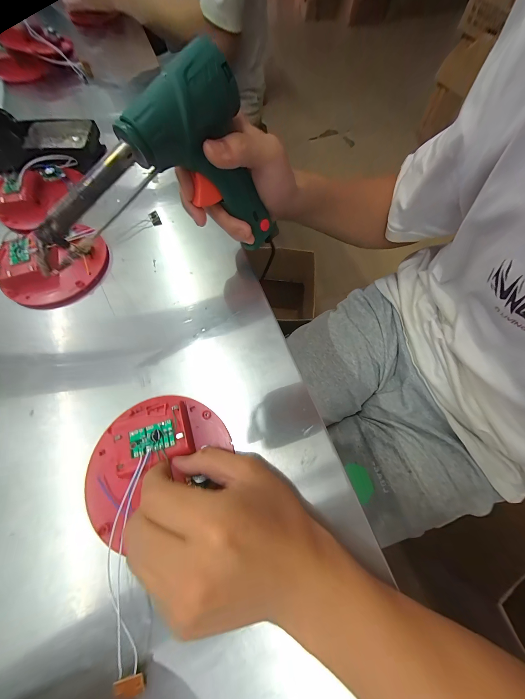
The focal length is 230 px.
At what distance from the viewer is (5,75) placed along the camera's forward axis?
20.14 inches

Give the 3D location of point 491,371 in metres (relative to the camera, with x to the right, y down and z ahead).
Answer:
(0.248, 0.024, 0.252)

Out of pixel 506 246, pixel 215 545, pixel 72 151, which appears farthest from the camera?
pixel 72 151

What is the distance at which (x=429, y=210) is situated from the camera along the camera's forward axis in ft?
0.93

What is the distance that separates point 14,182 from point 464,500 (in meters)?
0.76

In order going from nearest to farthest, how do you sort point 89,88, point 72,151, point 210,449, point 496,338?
point 210,449 → point 496,338 → point 72,151 → point 89,88

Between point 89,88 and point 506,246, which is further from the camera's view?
point 89,88

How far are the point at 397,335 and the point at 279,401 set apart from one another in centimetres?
23.9

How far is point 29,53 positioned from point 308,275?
83.3 cm

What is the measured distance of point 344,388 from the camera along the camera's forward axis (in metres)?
0.34

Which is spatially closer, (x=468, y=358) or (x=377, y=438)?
(x=468, y=358)

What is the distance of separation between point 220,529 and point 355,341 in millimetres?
305

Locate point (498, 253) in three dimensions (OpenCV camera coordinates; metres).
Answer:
(0.215, -0.088, 0.212)

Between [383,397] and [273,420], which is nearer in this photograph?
[383,397]

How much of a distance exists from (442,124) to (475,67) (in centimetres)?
23.3

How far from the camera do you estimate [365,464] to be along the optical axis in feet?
1.10

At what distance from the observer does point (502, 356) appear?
0.24 meters

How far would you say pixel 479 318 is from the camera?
259 millimetres

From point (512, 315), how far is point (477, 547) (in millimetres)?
659

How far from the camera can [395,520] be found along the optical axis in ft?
1.00

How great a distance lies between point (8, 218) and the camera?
317mm

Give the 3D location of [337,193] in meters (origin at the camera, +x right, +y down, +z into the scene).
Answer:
(0.092, -0.191, 0.286)

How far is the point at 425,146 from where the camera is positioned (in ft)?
0.91
